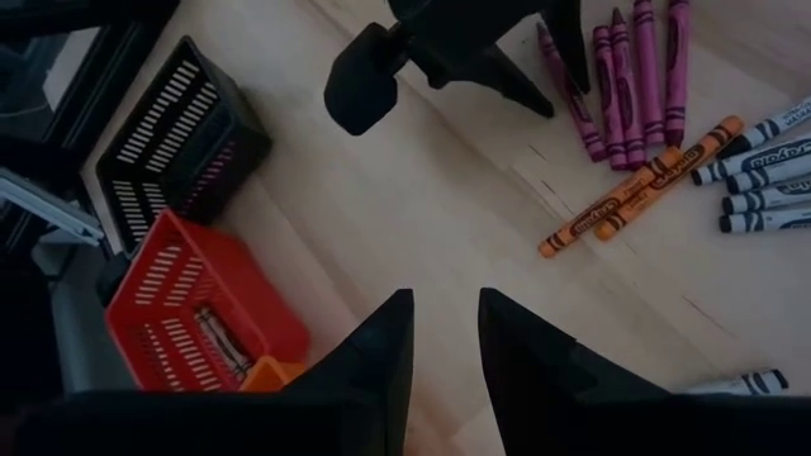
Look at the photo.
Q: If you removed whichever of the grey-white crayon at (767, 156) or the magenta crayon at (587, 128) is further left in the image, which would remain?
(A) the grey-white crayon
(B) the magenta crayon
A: (A) the grey-white crayon
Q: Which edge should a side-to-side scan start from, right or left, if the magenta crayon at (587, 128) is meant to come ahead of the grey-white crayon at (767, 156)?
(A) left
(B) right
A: (A) left
